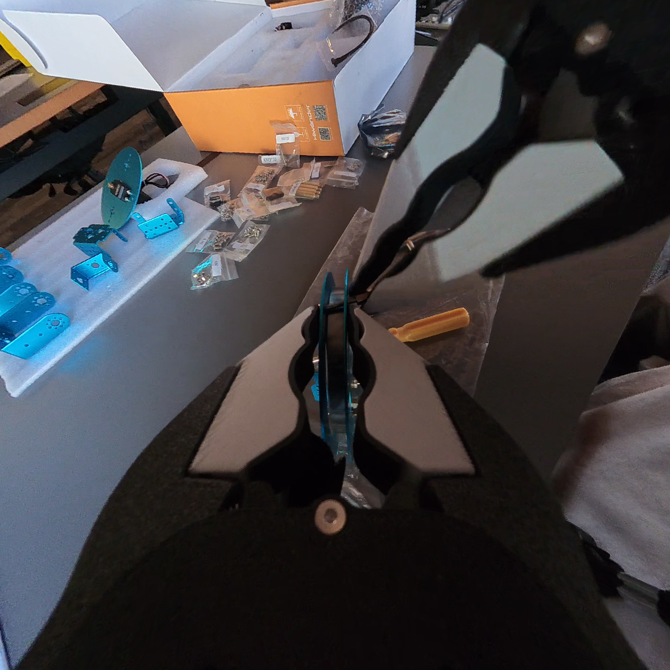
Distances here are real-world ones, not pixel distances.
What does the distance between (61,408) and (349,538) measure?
370 millimetres

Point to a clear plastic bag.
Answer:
(467, 348)

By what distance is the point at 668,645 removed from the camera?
0.131 m

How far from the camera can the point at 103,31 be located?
0.381 metres

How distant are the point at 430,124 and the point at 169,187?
437 mm

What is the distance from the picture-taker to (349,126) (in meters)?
0.383

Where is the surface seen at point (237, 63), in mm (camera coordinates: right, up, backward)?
(-171, 475, -492)

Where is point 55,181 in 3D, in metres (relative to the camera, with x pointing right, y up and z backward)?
(-1.574, 0.864, -1.584)

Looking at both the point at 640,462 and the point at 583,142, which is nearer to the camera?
the point at 583,142

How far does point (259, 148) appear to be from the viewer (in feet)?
1.437

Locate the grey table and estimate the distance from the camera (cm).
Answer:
[152, 370], 28.8 cm

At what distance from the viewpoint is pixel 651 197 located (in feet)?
0.228

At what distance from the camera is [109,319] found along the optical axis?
33.5 cm

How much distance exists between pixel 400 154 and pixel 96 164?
3041 millimetres

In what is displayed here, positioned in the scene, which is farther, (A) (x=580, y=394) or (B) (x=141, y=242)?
(B) (x=141, y=242)

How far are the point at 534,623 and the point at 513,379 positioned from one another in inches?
8.23

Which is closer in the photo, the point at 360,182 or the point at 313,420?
the point at 313,420

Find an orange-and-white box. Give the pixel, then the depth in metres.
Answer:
(253, 116), 0.394 metres

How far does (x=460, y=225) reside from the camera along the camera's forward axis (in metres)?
0.101

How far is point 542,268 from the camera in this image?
0.258m
